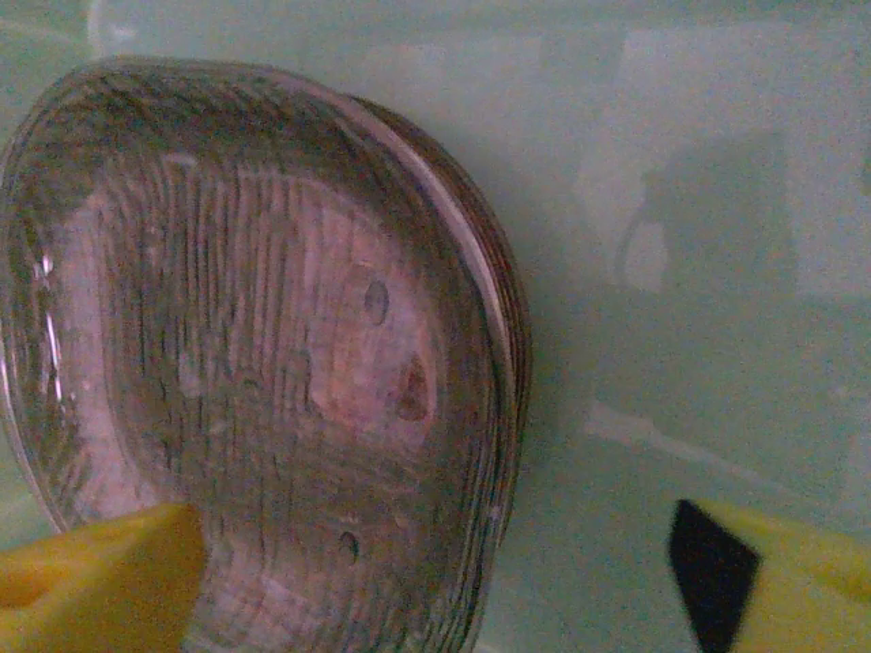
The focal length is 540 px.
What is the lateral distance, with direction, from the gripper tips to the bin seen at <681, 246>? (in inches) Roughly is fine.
right: 2in
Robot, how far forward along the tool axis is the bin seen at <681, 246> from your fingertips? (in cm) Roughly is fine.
4cm
